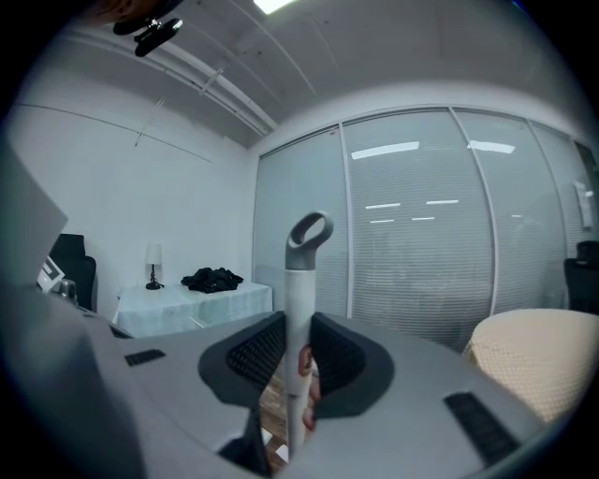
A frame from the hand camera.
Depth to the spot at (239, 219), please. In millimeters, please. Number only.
1707
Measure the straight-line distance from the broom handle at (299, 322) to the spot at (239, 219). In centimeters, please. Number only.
182.1
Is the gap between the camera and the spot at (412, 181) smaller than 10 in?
No
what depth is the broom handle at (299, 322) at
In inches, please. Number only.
3.9
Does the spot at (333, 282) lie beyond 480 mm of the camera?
Yes
